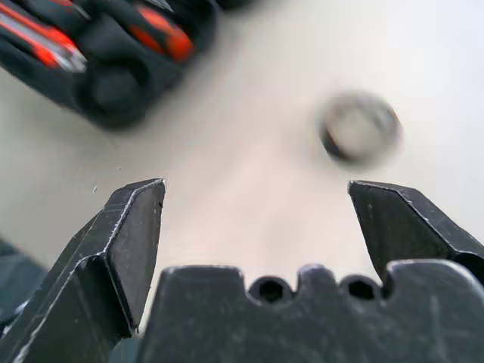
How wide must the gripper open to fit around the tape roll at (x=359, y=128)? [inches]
approximately 2.2 in
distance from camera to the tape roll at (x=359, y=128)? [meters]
approximately 0.223 m
